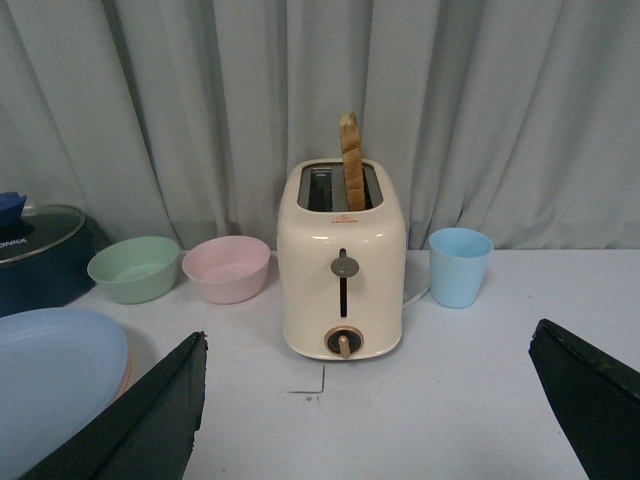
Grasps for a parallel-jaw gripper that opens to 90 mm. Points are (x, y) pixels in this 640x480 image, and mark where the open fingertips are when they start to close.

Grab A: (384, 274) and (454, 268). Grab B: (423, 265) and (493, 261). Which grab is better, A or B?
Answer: B

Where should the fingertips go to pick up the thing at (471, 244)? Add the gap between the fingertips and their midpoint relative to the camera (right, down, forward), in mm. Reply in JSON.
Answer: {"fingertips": [[421, 254], [495, 267]], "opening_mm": 90, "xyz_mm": [172, 20, 502]}

